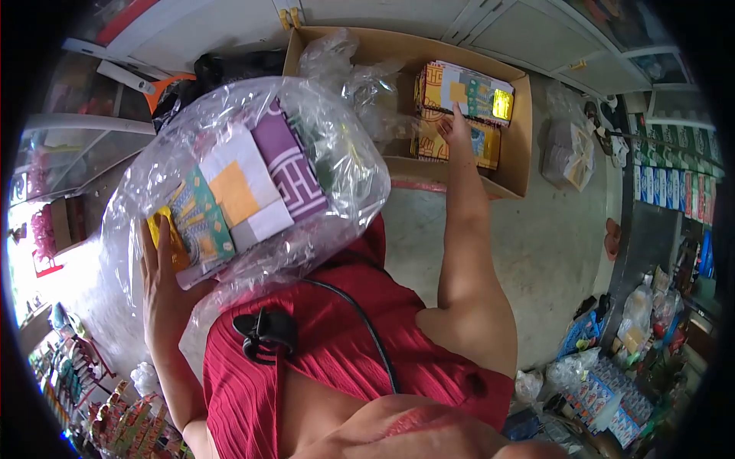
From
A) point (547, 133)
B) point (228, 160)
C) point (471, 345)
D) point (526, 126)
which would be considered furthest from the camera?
point (547, 133)

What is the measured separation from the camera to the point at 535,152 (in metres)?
0.826

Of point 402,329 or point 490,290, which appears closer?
point 402,329

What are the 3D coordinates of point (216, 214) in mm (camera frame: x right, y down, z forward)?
(-185, -26, 241)

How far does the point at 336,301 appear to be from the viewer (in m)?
0.224

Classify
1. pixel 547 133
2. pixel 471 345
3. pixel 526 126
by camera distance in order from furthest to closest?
1. pixel 547 133
2. pixel 526 126
3. pixel 471 345

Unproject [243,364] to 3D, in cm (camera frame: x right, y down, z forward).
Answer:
(-12.0, 12.0, 17.4)

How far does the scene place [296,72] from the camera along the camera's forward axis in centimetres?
49.8

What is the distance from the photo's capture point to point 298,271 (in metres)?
0.255

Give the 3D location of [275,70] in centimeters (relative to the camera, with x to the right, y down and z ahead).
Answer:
(-26.4, -45.8, 49.5)

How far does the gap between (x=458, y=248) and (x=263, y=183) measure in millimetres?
265

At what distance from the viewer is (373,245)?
0.482 m

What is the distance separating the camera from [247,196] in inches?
8.93

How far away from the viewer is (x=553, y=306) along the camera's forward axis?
3.418 ft

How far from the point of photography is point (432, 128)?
649mm

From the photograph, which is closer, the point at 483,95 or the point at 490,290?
the point at 490,290

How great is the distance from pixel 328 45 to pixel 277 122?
0.457 metres

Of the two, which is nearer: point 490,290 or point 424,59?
point 490,290

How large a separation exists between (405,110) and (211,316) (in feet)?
2.605

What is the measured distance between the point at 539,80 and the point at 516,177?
0.712 m

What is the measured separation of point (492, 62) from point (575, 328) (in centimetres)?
169.3

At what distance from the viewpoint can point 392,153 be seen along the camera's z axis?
2.500 ft

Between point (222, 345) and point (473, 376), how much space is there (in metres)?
0.232
